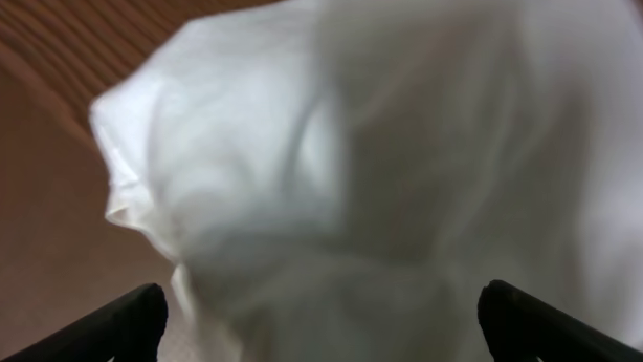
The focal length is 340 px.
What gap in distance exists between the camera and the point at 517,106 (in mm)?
192

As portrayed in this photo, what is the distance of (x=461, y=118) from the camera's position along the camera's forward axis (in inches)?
7.46

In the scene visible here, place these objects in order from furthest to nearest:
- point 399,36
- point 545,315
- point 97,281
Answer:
point 399,36 > point 97,281 > point 545,315

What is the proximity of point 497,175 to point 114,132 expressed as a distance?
20.9cm

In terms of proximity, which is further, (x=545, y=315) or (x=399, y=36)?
(x=399, y=36)

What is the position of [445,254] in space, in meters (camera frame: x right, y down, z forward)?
(0.066, 0.039, 0.180)

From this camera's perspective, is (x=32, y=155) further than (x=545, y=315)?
Yes

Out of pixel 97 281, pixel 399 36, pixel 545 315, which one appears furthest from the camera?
pixel 399 36

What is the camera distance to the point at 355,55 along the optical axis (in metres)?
0.19

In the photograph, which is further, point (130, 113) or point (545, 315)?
point (130, 113)

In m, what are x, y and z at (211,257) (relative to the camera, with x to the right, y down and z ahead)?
(-0.056, 0.039, 0.172)

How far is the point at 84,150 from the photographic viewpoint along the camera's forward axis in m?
0.18

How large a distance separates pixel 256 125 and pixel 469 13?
5.59 inches

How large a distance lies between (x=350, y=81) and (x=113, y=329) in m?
0.16

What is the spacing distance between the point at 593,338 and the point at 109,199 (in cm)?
20.3

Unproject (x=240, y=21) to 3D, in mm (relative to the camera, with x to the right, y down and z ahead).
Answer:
(-47, -92, 195)

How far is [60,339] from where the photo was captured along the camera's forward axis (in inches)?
2.43

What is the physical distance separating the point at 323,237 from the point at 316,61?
0.10 meters

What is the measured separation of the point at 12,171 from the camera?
17.9 cm

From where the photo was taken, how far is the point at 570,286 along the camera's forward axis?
17.8 cm

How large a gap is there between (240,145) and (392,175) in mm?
83

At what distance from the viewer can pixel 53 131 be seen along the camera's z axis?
0.601 ft

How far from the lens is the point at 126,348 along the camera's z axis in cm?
8.1
